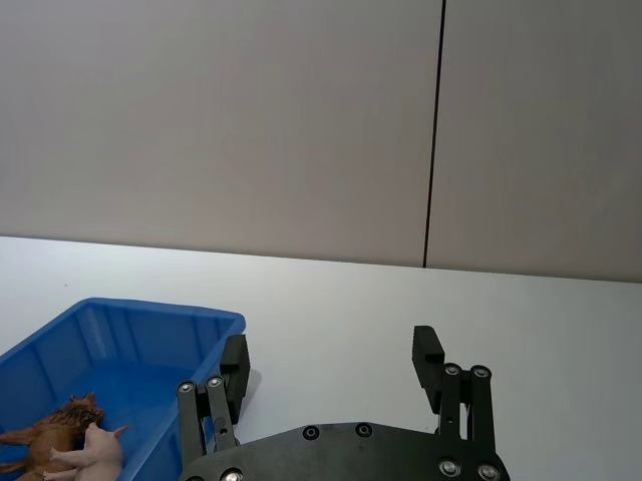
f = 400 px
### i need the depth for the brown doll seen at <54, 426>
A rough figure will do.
roughly 296 millimeters

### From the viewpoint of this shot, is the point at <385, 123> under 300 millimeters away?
no

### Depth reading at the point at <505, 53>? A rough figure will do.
roughly 455 millimeters

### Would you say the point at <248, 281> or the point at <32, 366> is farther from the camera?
the point at <248, 281>

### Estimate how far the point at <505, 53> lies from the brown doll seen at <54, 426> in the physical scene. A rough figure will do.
roughly 572 millimeters

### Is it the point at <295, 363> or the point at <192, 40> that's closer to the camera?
the point at <295, 363>

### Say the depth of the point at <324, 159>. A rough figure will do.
roughly 561 millimeters

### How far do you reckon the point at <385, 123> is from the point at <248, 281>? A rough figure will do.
roughly 289 millimeters

